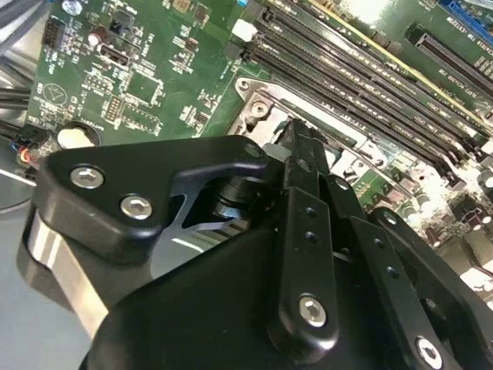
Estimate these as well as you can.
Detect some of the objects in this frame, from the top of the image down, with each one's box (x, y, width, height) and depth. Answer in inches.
black cable: [0, 1, 51, 56], 5.3 in
black PCI slot: [261, 1, 229, 137], 6.9 in
black RAM slot: [258, 24, 216, 128], 7.7 in
black PCI slot: [258, 24, 216, 128], 7.6 in
black RAM slot: [264, 33, 199, 131], 7.0 in
black RAM slot: [250, 48, 197, 120], 6.9 in

